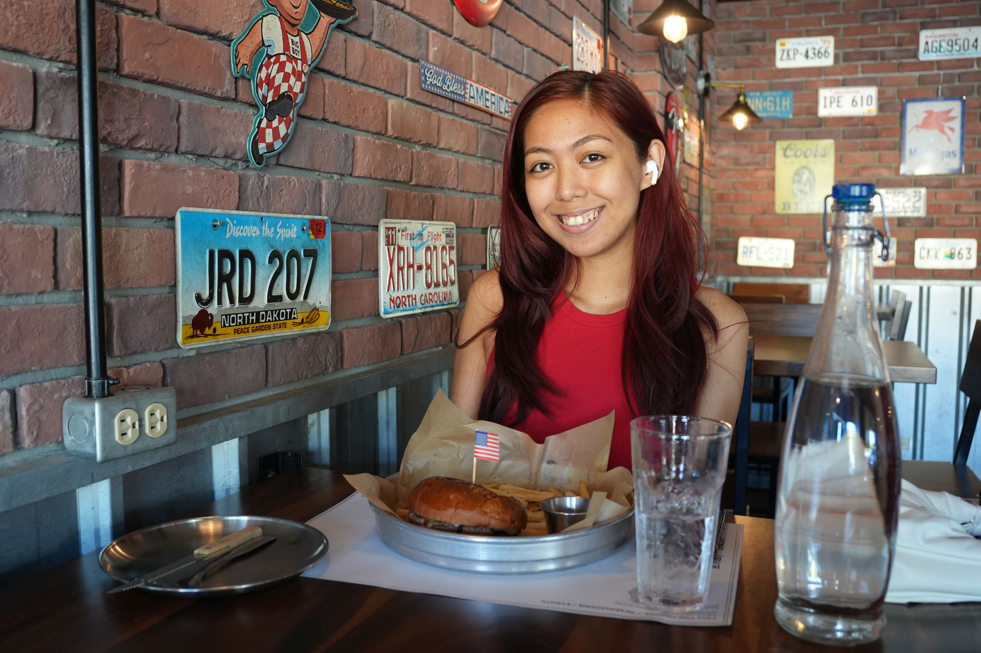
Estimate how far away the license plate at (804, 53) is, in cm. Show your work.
Opposite edges: (775, 53), (834, 50)
Actual size ≈ 31.3 cm
Size in pixels = sqrt((834 - 775)^2 + (53 - 50)^2) = 59 px
Focal length ≈ 870 px
Depth = focal length * actual size / size in pixels = 870 * 31.3 / 59 = 461.5 cm
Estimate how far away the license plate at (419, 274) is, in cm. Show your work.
Opposite edges: (418, 220), (418, 313)
Actual size ≈ 15.8 cm
Size in pixels = 313 - 220 = 93 px
Depth = focal length * actual size / size in pixels = 870 * 15.8 / 93 = 147.8 cm
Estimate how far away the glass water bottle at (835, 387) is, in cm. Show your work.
Opposite edges: (870, 183), (824, 642)
Actual size ≈ 34.9 cm
Size in pixels = sqrt((870 - 824)^2 + (642 - 183)^2) = 461 px
Depth = focal length * actual size / size in pixels = 870 * 34.9 / 461 = 65.9 cm
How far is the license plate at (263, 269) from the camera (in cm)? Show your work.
Opposite edges: (176, 278), (331, 278)
Actual size ≈ 18.8 cm
Size in pixels = 331 - 176 = 155 px
Depth = focal length * actual size / size in pixels = 870 * 18.8 / 155 = 105.5 cm
